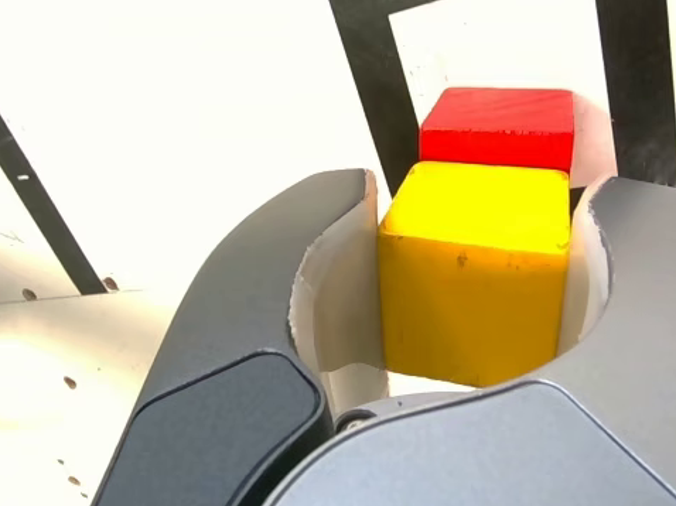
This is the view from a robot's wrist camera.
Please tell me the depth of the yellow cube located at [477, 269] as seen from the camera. 10.7 centimetres.
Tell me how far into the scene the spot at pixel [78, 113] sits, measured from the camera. 23.9 centimetres.
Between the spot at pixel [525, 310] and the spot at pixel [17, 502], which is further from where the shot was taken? The spot at pixel [17, 502].
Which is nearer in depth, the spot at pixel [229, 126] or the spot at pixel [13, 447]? The spot at pixel [229, 126].
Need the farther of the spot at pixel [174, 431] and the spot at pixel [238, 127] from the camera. The spot at pixel [238, 127].
